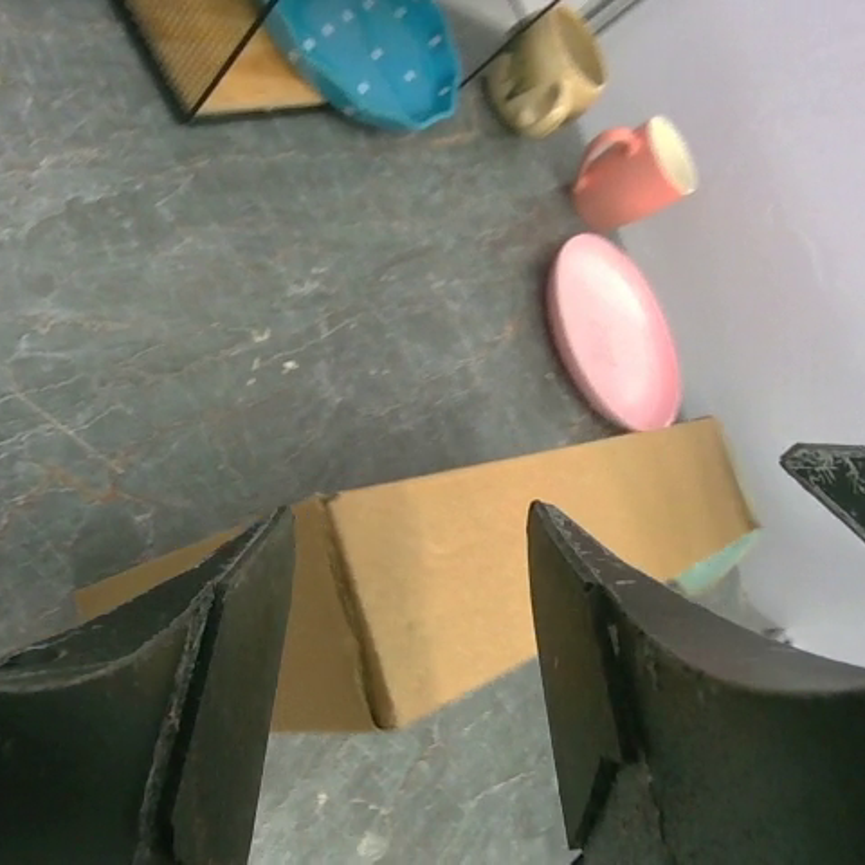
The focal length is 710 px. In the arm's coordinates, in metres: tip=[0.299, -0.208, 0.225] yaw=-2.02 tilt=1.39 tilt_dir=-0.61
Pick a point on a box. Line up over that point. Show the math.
Box: pixel (409, 595)
Going straight down, the gripper lands at: (309, 560)
Offset right in the image: about 0.029 m
Offset up in the image: about -0.005 m
Image right, in the arm's axes = (cos(yaw), sin(yaw)) = (cos(-2.02), sin(-2.02)) = (-0.434, -0.901)
Image up, in the arm's axes = (-sin(yaw), cos(yaw)) = (0.901, -0.434)
Move = offset right * image right + offset up * image up = 0.029 * (-0.434, -0.901) + (-0.005) * (0.901, -0.434) = (-0.017, -0.024) m
Target = tip + move = (0.299, -0.208) + (-0.017, -0.024) = (0.282, -0.232) m
Distance to move = sqrt((-0.017)^2 + (-0.024)^2) = 0.029 m
Already lined up (within 0.02 m)? 0.029 >= 0.02, so no
